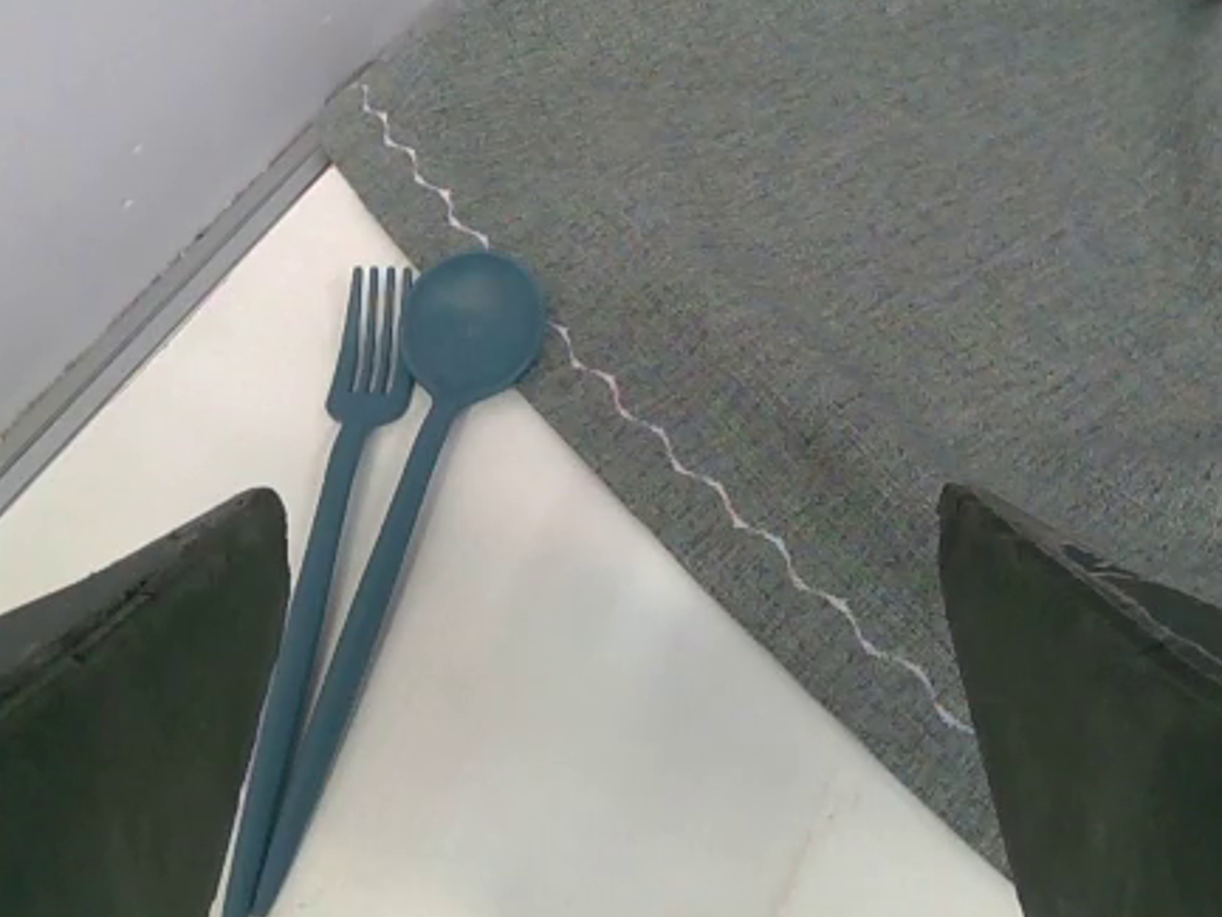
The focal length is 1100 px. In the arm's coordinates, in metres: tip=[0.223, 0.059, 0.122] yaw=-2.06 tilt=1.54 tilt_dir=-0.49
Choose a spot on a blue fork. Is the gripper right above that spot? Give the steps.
Blue fork: pixel (371, 387)
Where the gripper would land: (643, 794)
Offset right in the picture: about -0.074 m
Offset up in the picture: about 0.112 m
Picture right, in the arm's axes = (cos(yaw), sin(yaw)) = (cos(-2.06), sin(-2.06)) = (-0.470, -0.883)
Picture up, in the arm's axes = (-sin(yaw), cos(yaw)) = (0.883, -0.470)
Move = offset right * picture right + offset up * picture up = -0.074 * (-0.470, -0.883) + 0.112 * (0.883, -0.470) = (0.134, 0.013) m
Goal = tip + move = (0.223, 0.059) + (0.134, 0.013) = (0.357, 0.072) m
Distance to move = sqrt(0.134^2 + 0.013^2) = 0.135 m
Lined up (within 0.02 m)? 0.135 >= 0.02, so no
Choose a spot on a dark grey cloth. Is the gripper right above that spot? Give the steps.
Dark grey cloth: pixel (1034, 139)
Where the gripper would land: (643, 794)
Offset right in the picture: about 0.133 m
Offset up in the picture: about 0.206 m
Picture right, in the arm's axes = (cos(yaw), sin(yaw)) = (cos(-2.06), sin(-2.06)) = (-0.470, -0.883)
Picture up, in the arm's axes = (-sin(yaw), cos(yaw)) = (0.883, -0.470)
Move = offset right * picture right + offset up * picture up = 0.133 * (-0.470, -0.883) + 0.206 * (0.883, -0.470) = (0.119, -0.214) m
Goal = tip + move = (0.223, 0.059) + (0.119, -0.214) = (0.342, -0.155) m
Distance to move = sqrt(0.119^2 + (-0.214)^2) = 0.245 m
Lined up (within 0.02 m)? 0.245 >= 0.02, so no
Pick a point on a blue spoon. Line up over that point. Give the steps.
Blue spoon: pixel (478, 317)
Where the gripper would land: (643, 794)
Offset right in the picture: about -0.043 m
Offset up in the picture: about 0.125 m
Picture right, in the arm's axes = (cos(yaw), sin(yaw)) = (cos(-2.06), sin(-2.06)) = (-0.470, -0.883)
Picture up, in the arm's axes = (-sin(yaw), cos(yaw)) = (0.883, -0.470)
Move = offset right * picture right + offset up * picture up = -0.043 * (-0.470, -0.883) + 0.125 * (0.883, -0.470) = (0.131, -0.021) m
Goal = tip + move = (0.223, 0.059) + (0.131, -0.021) = (0.354, 0.038) m
Distance to move = sqrt(0.131^2 + (-0.021)^2) = 0.133 m
Lined up to begin with (within 0.02 m)? 0.133 >= 0.02, so no
